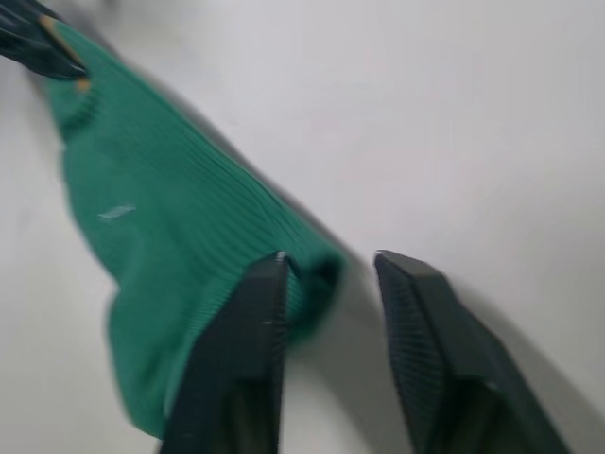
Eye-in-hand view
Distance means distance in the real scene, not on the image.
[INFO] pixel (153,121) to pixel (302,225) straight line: 9.5cm.
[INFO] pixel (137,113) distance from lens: 16.8cm.
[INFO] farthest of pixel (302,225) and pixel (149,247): Pixel (149,247).
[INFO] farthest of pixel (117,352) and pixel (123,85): Pixel (123,85).
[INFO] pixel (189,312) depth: 12.3cm.
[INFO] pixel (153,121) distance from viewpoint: 16.2cm.
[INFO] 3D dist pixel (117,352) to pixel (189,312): 3.4cm.
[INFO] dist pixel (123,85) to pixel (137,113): 2.1cm.
